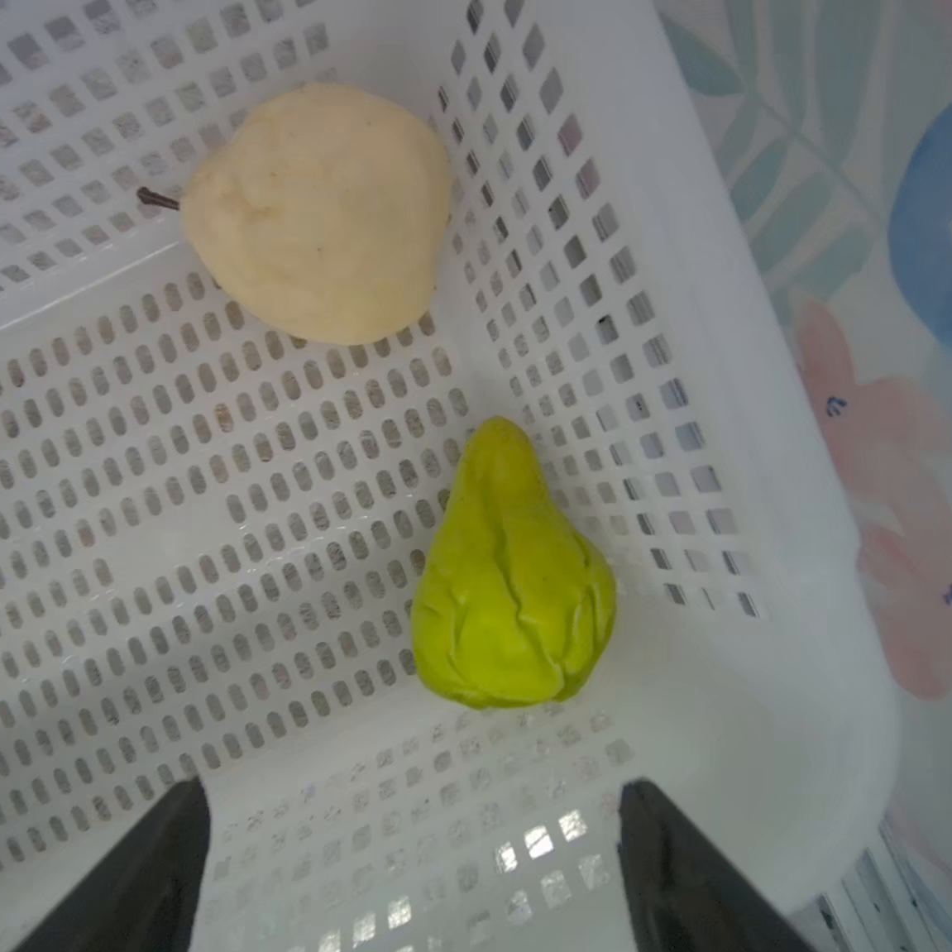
How far do the fingertips need to slide left or right to match up with the basket seen at (528,844)? Tell me briefly.
Estimate: 0.030 m to the right.
Gripper frame: the basket seen at (528,844)'s up/down offset from the tool axis? Tell me briefly.
Target offset 0.066 m down.
Compute the distance along the gripper's forward axis from the finger tips to the basket seen at (528,844). Tell me briefly.
Roughly 0.038 m ahead of the tips.
